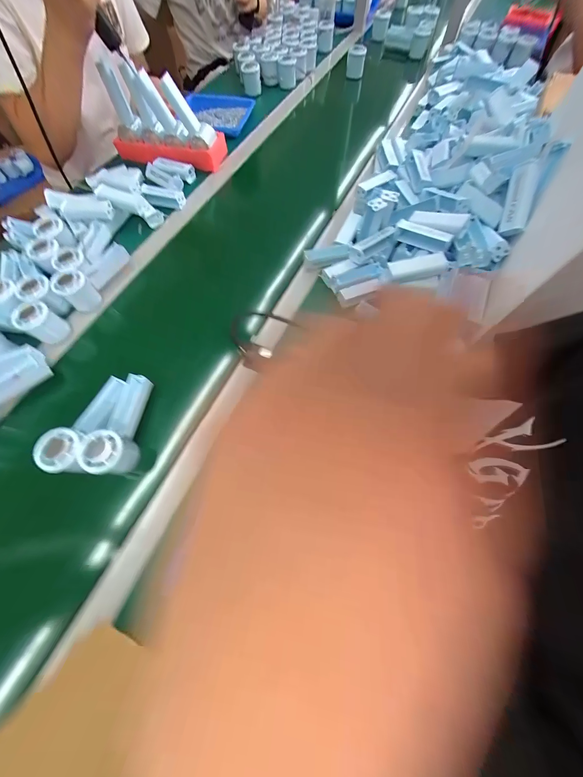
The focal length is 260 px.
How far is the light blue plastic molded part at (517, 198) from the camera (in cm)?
43.6
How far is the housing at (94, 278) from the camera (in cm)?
51.1
